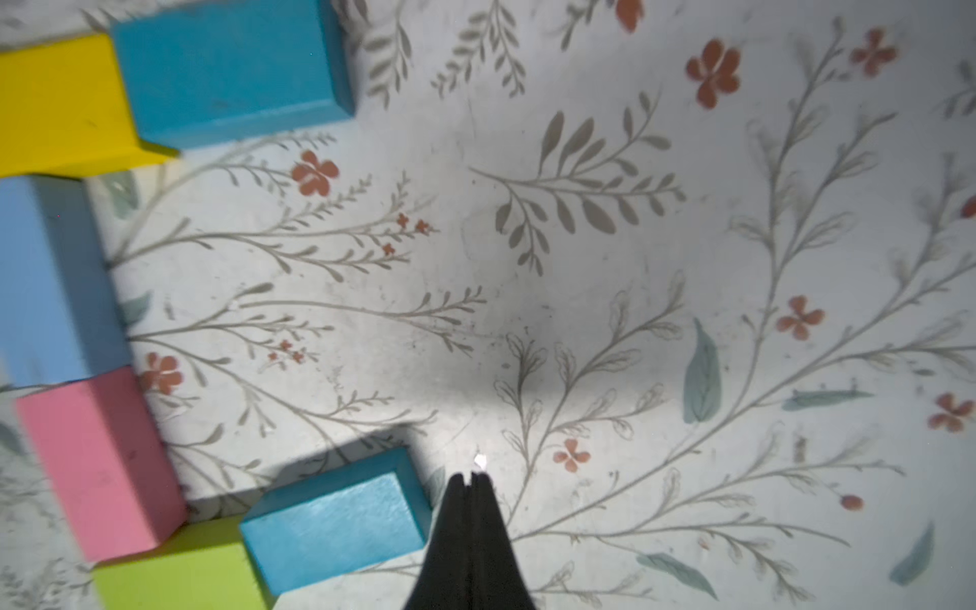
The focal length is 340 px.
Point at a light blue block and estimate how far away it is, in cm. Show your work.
Pixel: (351, 517)
Endpoints: (251, 551), (423, 493)
Size in pixels = √((423 - 251)² + (551 - 493)²) = 182 px
Actual size ≈ 6.3 cm
Depth = focal length × actual size / size in pixels = 340 × 6.3 / 182 = 11.8 cm
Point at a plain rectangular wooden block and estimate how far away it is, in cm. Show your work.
Pixel: (198, 573)
Endpoints: (103, 563), (250, 563)
Size in pixels = 250 - 103 = 147 px
Actual size ≈ 5.6 cm
Depth = focal length × actual size / size in pixels = 340 × 5.6 / 147 = 13.0 cm
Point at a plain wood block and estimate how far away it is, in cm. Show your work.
Pixel: (89, 426)
Endpoints: (72, 383), (139, 551)
Size in pixels = √((139 - 72)² + (551 - 383)²) = 181 px
Actual size ≈ 6.0 cm
Depth = focal length × actual size / size in pixels = 340 × 6.0 / 181 = 11.3 cm
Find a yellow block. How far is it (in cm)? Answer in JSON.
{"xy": [69, 134], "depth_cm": 10.0}
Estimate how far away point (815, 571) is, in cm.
12.9
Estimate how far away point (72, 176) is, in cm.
11.2
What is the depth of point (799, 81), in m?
0.10
